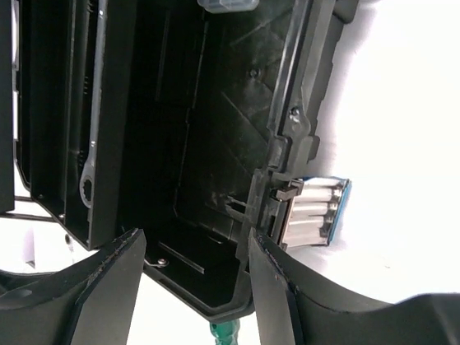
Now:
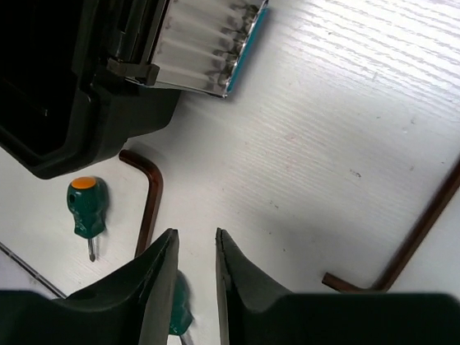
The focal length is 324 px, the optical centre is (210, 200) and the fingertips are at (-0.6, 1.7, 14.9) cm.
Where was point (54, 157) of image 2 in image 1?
[226, 311]
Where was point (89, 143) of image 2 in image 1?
[250, 301]
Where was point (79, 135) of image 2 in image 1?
[244, 297]
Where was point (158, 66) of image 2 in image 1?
[286, 243]
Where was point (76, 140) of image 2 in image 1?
[242, 299]
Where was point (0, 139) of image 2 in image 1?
[182, 297]
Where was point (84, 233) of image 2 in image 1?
out of view
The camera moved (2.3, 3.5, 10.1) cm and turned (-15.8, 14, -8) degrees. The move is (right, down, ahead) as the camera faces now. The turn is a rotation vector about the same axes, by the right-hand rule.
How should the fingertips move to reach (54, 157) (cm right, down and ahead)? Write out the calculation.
Same point in image 1: (226, 311)
Lens distortion: small
Corrected for the turn = (226, 311) rotated by (15.8, -14, 8) degrees = (138, 214)
Parallax in x = 138 - 54 = 84 px
Pixels from centre = 138 - 210 = -72 px
Depth = (focal length * move right - pixels from centre * move ahead) / parallax = (324 * 2.3 - (-72) * 10.1) / 84 = (745.2 - (-727.2)) / 84 = 1472.4 / 84 = 17.5 cm
Right of the camera = (x - centre x) * depth / focal length = (54 - 210) * 17.5 / 324 = -8.4 cm
Down from the camera = (y - centre y) * depth / focal length = (157 - 200) * 17.5 / 324 = -2.3 cm
Offset = (right, down, depth) - fingertips = (-8.4, -2.3, 17.5) - (-0.6, 1.7, 14.9) = (-7.8, -4.0, 2.6) cm
Would the fingertips close on that exact spot? no
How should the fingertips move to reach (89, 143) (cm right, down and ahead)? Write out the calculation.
Same point in image 1: (250, 301)
Lens distortion: small
Corrected for the turn = (250, 301) rotated by (15.8, -14, 8) degrees = (162, 208)
Parallax in x = 162 - 89 = 73 px
Pixels from centre = 162 - 210 = -48 px
Depth = (focal length * move right - pixels from centre * move ahead) / parallax = (324 * 2.3 - (-48) * 10.1) / 73 = (745.2 - (-484.8)) / 73 = 1230 / 73 = 16.8 cm
Right of the camera = (x - centre x) * depth / focal length = (89 - 210) * 16.8 / 324 = -6.3 cm
Down from the camera = (y - centre y) * depth / focal length = (143 - 200) * 16.8 / 324 = -3.0 cm
Offset = (right, down, depth) - fingertips = (-6.3, -3.0, 16.8) - (-0.6, 1.7, 14.9) = (-5.7, -4.7, 1.9) cm
Would the fingertips close on that exact spot? no
